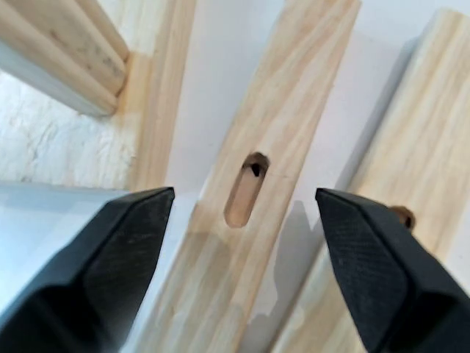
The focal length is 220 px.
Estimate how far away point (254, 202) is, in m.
0.104
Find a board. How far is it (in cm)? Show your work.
Position in the image: (200, 314)
Edge pixels: (215, 162), (291, 194)
Size in pixels = sqrt((291 - 215)^2 + (194 - 162)^2) = 82 px
Real size: about 3.7 cm
Distance from the camera = focal length * real size / size in pixels = 220 * 3.7 / 82 = 9.9 cm
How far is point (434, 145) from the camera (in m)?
0.101
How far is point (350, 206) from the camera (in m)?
0.072
